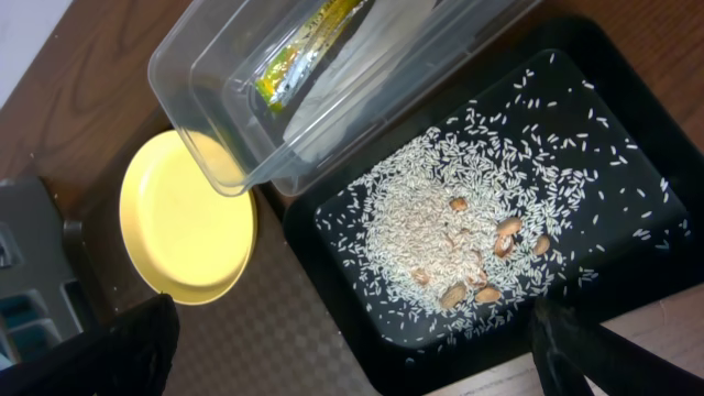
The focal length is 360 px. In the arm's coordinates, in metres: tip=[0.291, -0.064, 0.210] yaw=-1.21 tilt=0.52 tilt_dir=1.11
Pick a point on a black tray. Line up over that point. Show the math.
Black tray: at (649, 275)
Going straight down, the gripper lands at: (443, 225)
Offset right in the image ≈ 0.141 m
Offset up in the image ≈ -0.026 m
Image right, in the arm's axes = (cos(yaw), sin(yaw)) = (cos(-1.21), sin(-1.21)) = (0.353, -0.936)
Image up, in the arm's axes = (-sin(yaw), cos(yaw)) = (0.936, 0.353)
Move = offset right * image right + offset up * image up = 0.141 * (0.353, -0.936) + (-0.026) * (0.936, 0.353) = (0.025, -0.141) m
Target = tip + move = (0.291, -0.064) + (0.025, -0.141) = (0.316, -0.205) m
Distance to move = sqrt(0.025^2 + (-0.141)^2) = 0.143 m
Lined up before the move (within 0.02 m)? 0.143 >= 0.02, so no
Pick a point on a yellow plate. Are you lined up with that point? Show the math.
Yellow plate: at (189, 226)
Going straight down, the gripper lands at: (443, 225)
Offset right in the image ≈ -0.273 m
Offset up in the image ≈ -0.017 m
Image right, in the arm's axes = (cos(yaw), sin(yaw)) = (cos(-1.21), sin(-1.21)) = (0.353, -0.936)
Image up, in the arm's axes = (-sin(yaw), cos(yaw)) = (0.936, 0.353)
Move = offset right * image right + offset up * image up = -0.273 * (0.353, -0.936) + (-0.017) * (0.936, 0.353) = (-0.112, 0.250) m
Target = tip + move = (0.291, -0.064) + (-0.112, 0.250) = (0.179, 0.186) m
Distance to move = sqrt((-0.112)^2 + 0.250^2) = 0.274 m
Lined up (within 0.02 m)? 0.274 >= 0.02, so no
